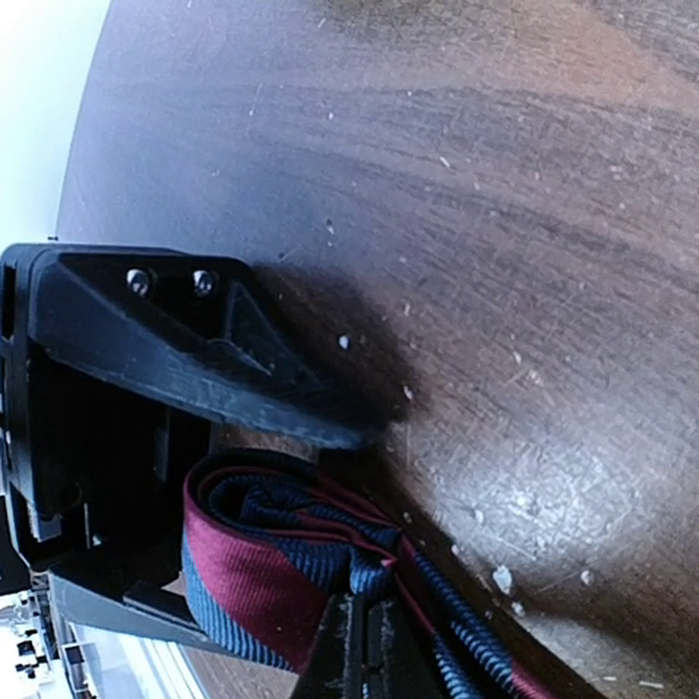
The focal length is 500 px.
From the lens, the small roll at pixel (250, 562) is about 8.7 centimeters away.
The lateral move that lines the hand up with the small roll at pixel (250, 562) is 2.2 centimeters to the left.
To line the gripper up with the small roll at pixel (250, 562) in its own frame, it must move 1.4 centimeters up.
